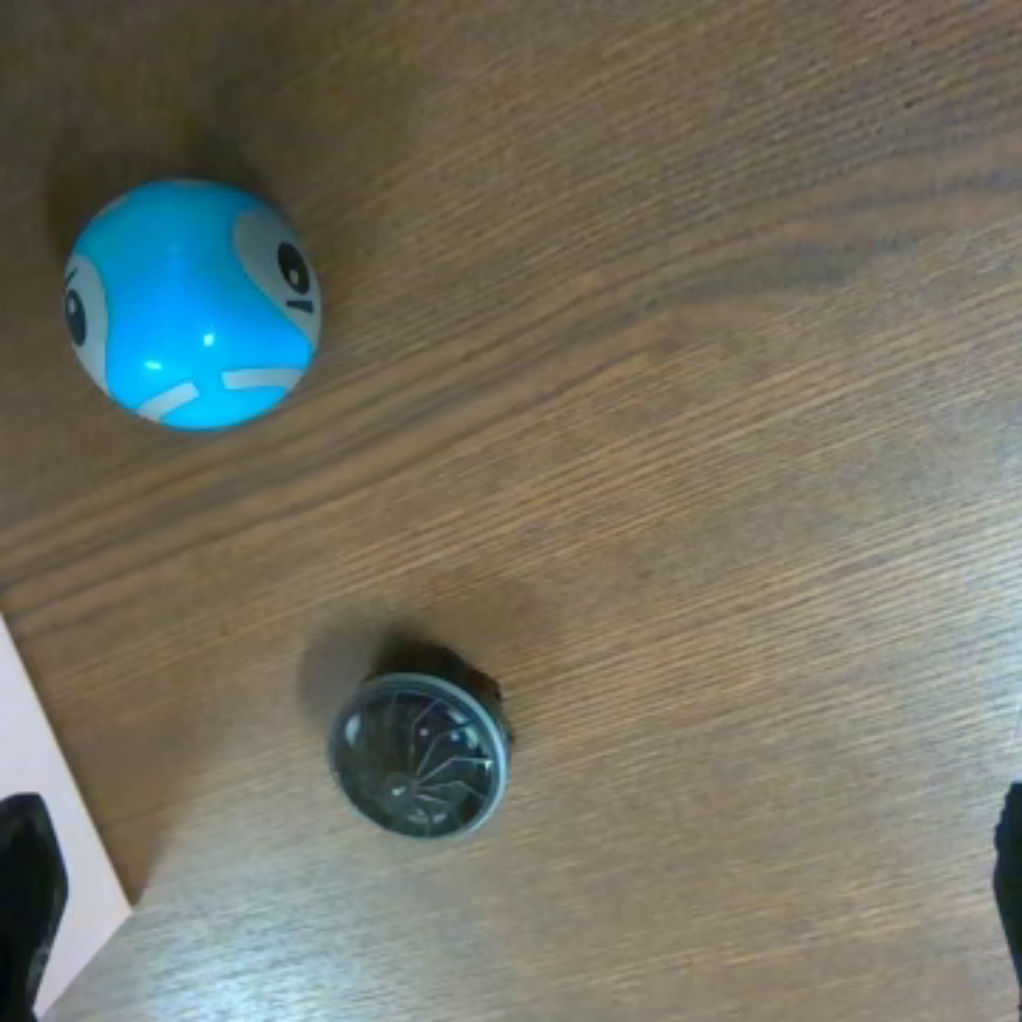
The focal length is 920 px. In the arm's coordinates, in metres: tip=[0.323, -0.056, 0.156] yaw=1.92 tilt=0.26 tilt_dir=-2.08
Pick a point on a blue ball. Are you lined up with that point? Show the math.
Blue ball: pixel (191, 288)
Spot straight below the gripper: (612, 497)
Error right in the picture ~ -0.091 m
Error up in the picture ~ 0.057 m
Picture right, in the arm's axes = (cos(yaw), sin(yaw)) = (cos(1.92), sin(1.92)) = (-0.342, 0.940)
Picture up, in the arm's axes = (-sin(yaw), cos(yaw)) = (-0.940, -0.342)
Move = error right * picture right + error up * picture up = -0.091 * (-0.342, 0.940) + 0.057 * (-0.940, -0.342) = (-0.022, -0.105) m
Target = tip + move = (0.323, -0.056) + (-0.022, -0.105) = (0.301, -0.161) m
Length of the move = sqrt((-0.022)**2 + (-0.105)**2) = 0.107 m
Lined up (within 0.02 m)? 0.107 >= 0.02, so no
